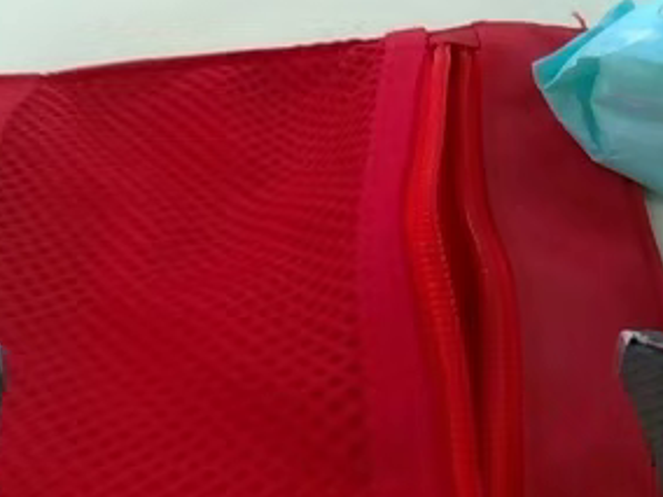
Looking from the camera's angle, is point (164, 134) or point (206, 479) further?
point (164, 134)

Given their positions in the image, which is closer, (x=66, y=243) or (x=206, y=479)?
(x=206, y=479)

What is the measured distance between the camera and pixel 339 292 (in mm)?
177

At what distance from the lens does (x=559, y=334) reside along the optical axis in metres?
0.167

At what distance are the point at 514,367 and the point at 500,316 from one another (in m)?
0.011

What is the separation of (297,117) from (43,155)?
0.064m

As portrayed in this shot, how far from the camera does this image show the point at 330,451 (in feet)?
0.503

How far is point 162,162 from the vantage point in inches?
8.45

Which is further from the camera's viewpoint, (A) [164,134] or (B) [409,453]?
(A) [164,134]

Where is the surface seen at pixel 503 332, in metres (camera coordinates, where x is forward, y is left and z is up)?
(0.166, -0.030, -0.015)

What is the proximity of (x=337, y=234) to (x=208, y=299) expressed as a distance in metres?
0.029

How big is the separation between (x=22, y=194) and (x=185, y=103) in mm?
47

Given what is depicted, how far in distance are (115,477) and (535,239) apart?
9.3 cm

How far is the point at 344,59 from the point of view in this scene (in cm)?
23.5

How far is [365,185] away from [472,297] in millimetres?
38

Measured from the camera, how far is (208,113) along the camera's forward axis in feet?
0.744

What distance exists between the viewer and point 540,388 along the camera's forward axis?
0.522ft

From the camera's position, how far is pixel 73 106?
237 millimetres

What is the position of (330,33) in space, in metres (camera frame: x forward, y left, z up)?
(0.252, 0.001, 0.058)

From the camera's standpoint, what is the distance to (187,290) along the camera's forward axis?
7.28 inches

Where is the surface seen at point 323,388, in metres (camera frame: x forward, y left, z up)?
(0.161, 0.002, -0.025)
